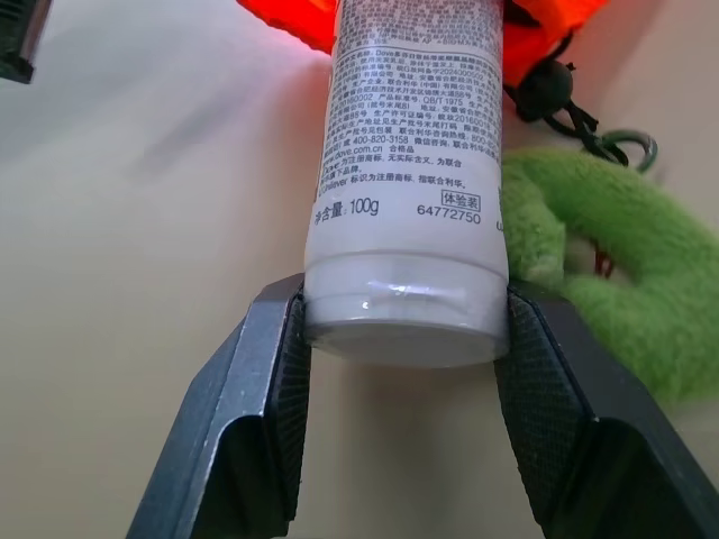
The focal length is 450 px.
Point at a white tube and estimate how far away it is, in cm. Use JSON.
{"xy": [410, 147], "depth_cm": 8.8}
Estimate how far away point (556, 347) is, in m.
0.065
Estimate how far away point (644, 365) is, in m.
0.088
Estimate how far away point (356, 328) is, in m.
0.078
